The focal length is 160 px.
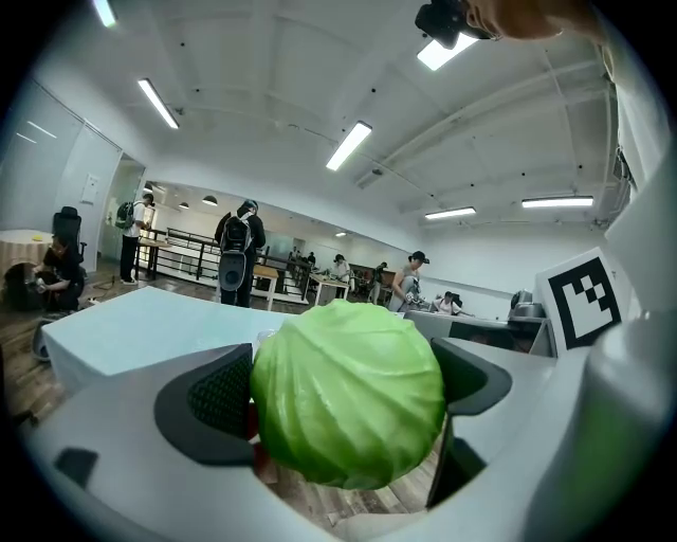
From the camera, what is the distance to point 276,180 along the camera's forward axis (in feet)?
10.138

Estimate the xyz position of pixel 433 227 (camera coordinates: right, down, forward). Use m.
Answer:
(2.961, -1.319, 4.630)

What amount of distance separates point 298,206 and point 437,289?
14.450ft

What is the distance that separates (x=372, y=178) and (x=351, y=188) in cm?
67.2

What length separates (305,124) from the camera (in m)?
2.332

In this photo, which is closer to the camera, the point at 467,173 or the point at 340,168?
the point at 467,173

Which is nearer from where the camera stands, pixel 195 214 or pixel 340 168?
pixel 340 168

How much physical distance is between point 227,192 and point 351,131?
2.713m

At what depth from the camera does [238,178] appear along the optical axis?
9.074 ft

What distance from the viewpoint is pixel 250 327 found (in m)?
0.767

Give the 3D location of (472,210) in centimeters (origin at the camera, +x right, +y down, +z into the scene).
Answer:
(248.9, -110.0, 242.6)

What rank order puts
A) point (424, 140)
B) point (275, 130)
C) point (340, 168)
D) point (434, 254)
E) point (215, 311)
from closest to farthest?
point (215, 311) < point (424, 140) < point (275, 130) < point (340, 168) < point (434, 254)

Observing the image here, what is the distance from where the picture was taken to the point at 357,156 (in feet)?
9.694

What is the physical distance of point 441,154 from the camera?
2.131 metres

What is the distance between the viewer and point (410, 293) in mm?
1935

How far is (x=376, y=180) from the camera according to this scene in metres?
3.331

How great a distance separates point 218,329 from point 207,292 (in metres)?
2.793

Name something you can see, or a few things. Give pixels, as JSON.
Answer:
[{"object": "cabbage", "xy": [346, 394]}]
